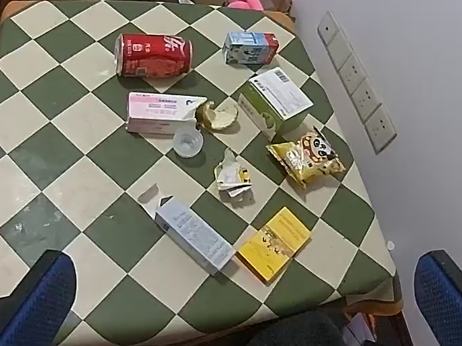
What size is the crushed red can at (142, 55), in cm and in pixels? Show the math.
Actual size ≈ 11.4 cm
Edges: (115, 55), (191, 57)
Size in the image = √((191 - 115)² + (57 - 55)²) = 76 px
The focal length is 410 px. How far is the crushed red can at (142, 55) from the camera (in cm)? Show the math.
Distance = focal length × actual size / size in the image = 410 × 11.4 / 76 = 61.5 cm
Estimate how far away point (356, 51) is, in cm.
106.5
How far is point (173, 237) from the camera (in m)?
0.482
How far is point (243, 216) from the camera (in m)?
0.541
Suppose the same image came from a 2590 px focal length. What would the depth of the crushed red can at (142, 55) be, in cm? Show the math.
Distance = focal length × actual size / size in the image = 2590 × 11.4 / 76 = 388.5 cm
